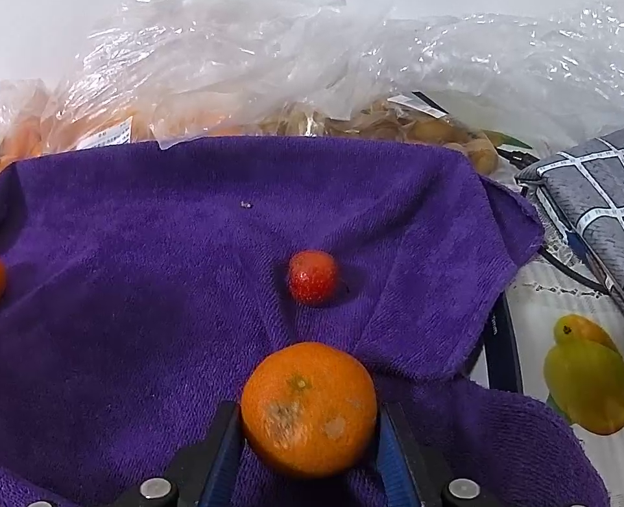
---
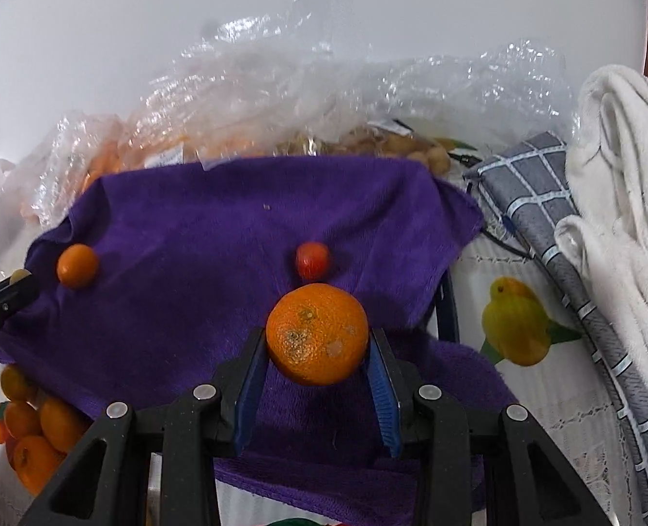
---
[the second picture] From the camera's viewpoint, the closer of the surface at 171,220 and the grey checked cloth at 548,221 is the grey checked cloth at 548,221.
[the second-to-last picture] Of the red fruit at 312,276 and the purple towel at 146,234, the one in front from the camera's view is the red fruit.
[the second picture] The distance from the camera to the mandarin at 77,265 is 0.174 m.
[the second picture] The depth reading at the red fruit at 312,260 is 0.166 m.
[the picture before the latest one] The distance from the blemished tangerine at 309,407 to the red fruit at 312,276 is 0.067 m.
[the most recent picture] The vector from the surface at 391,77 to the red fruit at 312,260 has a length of 0.143 m.
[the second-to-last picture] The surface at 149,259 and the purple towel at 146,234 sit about 0.023 m from each other.
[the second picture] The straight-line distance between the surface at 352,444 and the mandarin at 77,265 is 0.227 m.
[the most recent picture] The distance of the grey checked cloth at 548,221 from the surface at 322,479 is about 0.200 m.
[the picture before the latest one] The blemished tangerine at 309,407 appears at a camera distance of 0.097 m.
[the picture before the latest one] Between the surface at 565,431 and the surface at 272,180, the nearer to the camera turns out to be the surface at 565,431.
